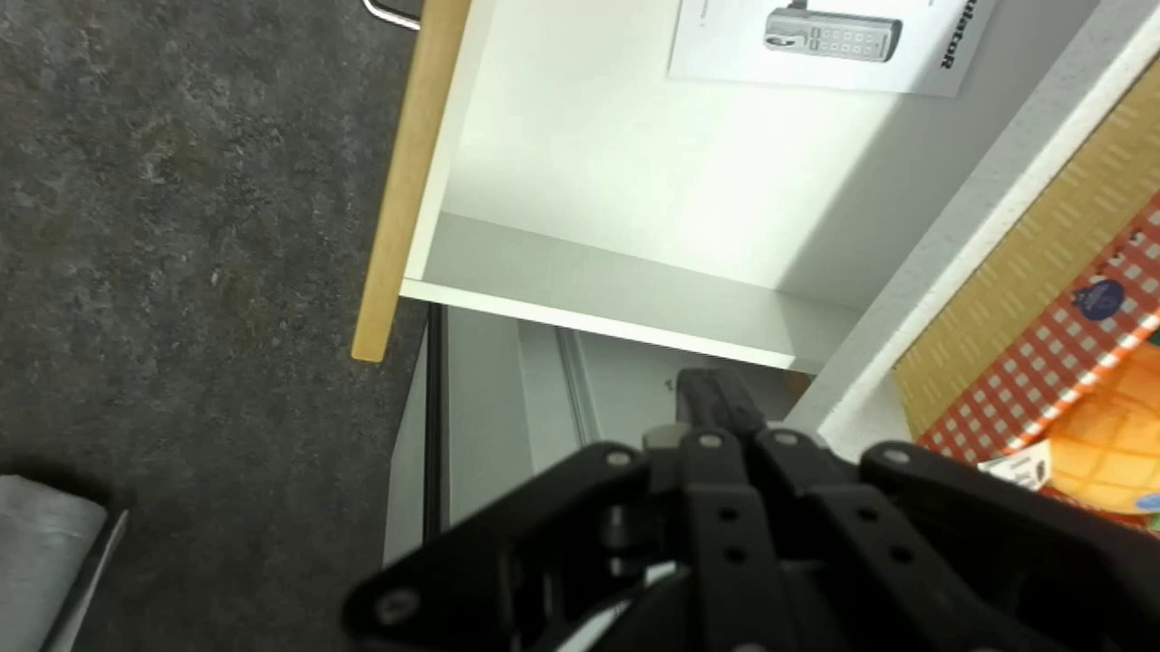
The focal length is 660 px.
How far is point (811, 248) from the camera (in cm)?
54.4
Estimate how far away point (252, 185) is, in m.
1.201
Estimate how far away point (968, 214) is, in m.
0.367
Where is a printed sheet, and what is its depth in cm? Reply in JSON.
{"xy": [742, 65], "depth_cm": 43.3}
